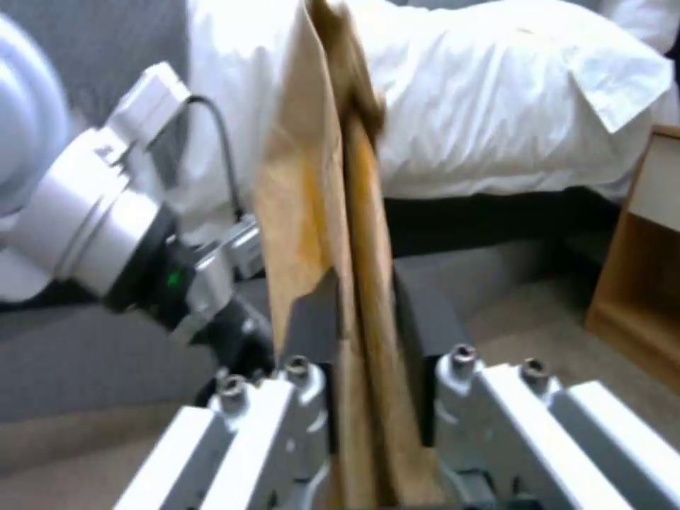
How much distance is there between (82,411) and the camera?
0.617 meters

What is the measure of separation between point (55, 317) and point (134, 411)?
188 mm

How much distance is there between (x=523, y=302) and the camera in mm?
1058

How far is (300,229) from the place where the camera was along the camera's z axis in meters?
0.139

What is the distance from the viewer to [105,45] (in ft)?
1.291

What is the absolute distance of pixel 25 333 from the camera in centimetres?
52.0

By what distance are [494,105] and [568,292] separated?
0.736 m

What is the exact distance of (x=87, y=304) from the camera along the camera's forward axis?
53.3cm

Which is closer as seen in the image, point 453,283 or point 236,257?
point 236,257

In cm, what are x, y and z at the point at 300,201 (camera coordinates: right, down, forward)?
(-1.5, -1.5, 14.1)

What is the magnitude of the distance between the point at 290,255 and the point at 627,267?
1.144 metres

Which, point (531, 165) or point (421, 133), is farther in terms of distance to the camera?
point (531, 165)

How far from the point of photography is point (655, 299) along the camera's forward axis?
3.298 feet

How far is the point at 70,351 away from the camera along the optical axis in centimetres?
56.0

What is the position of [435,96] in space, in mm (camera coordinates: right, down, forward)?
(163, -195, 588)

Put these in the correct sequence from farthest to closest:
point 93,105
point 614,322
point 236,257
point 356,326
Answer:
point 614,322, point 93,105, point 236,257, point 356,326

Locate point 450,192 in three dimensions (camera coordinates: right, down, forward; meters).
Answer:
(0.215, -0.084, 0.673)

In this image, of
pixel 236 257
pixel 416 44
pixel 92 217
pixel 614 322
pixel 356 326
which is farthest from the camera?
pixel 614 322

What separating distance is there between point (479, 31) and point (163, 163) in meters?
0.560

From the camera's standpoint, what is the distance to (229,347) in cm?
26.2

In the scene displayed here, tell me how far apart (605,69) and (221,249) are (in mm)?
789

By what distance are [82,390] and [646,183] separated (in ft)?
4.069

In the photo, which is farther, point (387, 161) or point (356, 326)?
point (387, 161)
